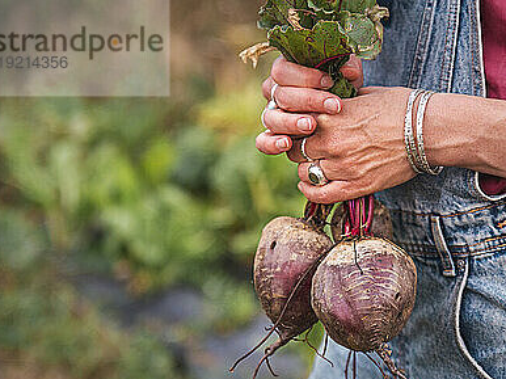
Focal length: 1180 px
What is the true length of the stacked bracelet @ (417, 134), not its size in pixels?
approximately 2.4 inches

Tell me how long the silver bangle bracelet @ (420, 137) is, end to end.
approximately 2.3 inches

